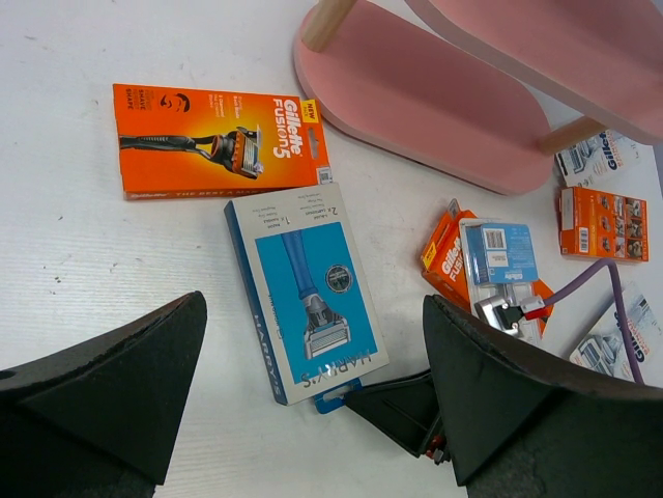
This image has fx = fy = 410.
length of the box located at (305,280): 186 mm
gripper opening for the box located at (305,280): 113 mm
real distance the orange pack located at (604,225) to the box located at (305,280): 486 mm
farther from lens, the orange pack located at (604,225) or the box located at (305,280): the orange pack
